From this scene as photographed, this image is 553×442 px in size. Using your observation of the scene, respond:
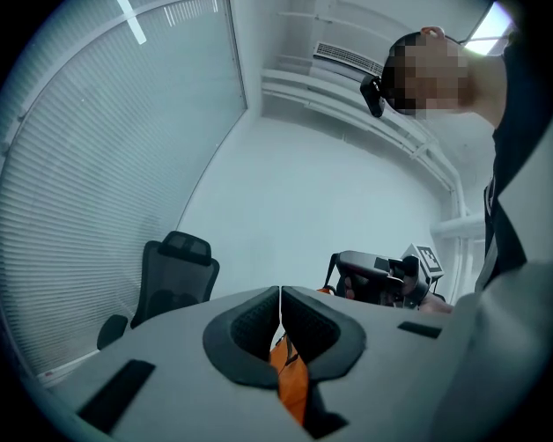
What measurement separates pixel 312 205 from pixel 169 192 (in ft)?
3.785

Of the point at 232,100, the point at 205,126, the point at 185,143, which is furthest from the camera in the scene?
the point at 232,100

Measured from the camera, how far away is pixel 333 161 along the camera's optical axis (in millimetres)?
1349

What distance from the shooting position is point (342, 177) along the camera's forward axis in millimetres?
1302

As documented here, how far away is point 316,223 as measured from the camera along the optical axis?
1.166 meters

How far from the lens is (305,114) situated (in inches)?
60.61

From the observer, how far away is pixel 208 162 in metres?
1.038

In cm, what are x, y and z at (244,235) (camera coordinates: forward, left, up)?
(110.7, 27.3, -12.3)

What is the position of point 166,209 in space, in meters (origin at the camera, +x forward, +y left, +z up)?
(0.781, 0.768, 0.083)

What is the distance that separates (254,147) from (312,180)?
2.417ft

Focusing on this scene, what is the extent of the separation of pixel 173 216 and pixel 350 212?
1551mm

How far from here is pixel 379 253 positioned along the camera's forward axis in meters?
1.116

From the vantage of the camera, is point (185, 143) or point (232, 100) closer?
point (185, 143)

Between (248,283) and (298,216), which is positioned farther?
(298,216)

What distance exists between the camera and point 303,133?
1439mm

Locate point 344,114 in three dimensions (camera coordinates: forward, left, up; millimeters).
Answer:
(1187, -781, 1230)

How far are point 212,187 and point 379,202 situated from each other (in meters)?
1.772

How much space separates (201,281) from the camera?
806mm

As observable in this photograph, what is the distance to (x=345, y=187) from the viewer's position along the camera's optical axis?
50.13 inches

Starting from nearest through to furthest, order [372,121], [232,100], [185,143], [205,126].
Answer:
[185,143] < [205,126] < [232,100] < [372,121]

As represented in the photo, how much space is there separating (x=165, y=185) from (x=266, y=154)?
39.14 inches

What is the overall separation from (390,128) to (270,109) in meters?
1.566

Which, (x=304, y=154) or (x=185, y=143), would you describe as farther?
(x=304, y=154)
